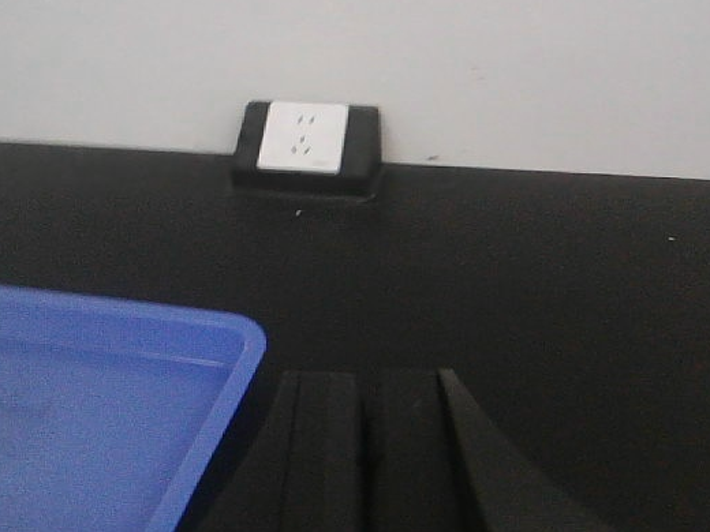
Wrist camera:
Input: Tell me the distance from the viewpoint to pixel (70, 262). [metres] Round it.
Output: about 0.59 m
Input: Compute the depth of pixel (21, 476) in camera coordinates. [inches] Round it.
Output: about 16 in
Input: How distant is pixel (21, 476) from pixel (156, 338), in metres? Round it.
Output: about 0.12 m
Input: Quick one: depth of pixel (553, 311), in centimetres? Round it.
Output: about 53 cm
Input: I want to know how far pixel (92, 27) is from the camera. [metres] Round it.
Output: about 0.73 m
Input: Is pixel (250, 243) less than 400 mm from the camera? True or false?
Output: false
